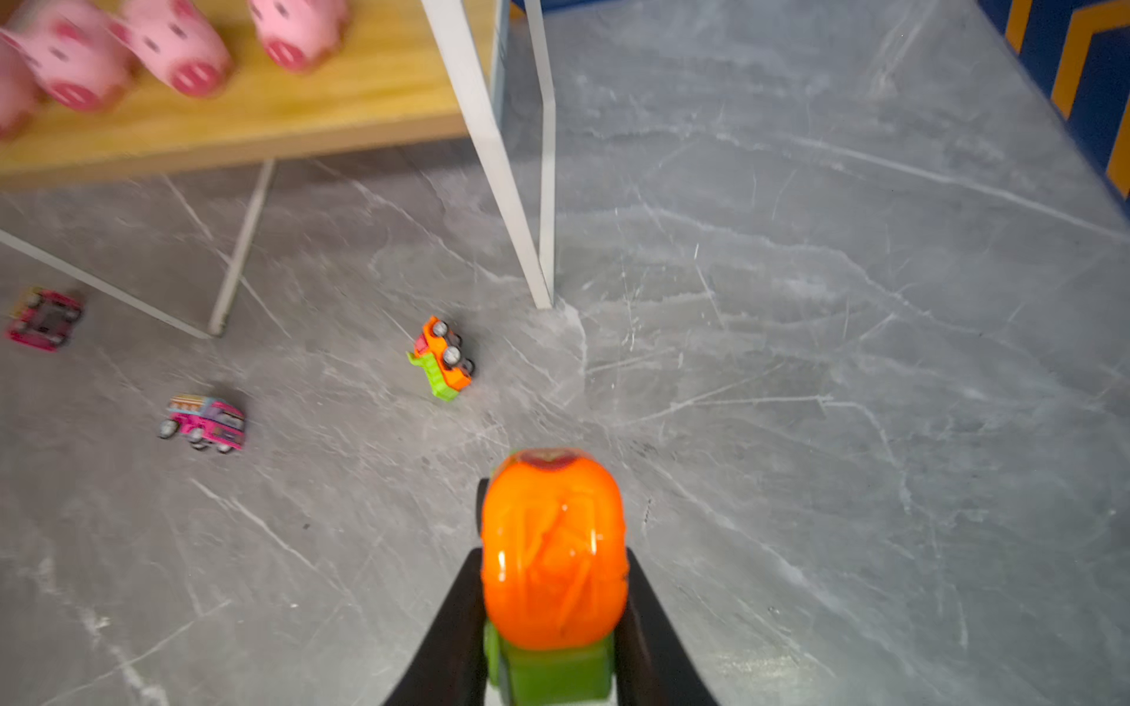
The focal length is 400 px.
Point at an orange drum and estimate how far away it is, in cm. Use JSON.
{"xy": [555, 552], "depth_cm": 6.8}
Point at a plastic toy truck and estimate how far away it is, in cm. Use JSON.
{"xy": [209, 422], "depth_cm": 27.4}
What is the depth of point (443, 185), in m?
0.359
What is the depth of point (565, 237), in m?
0.322
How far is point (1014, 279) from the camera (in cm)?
26.1
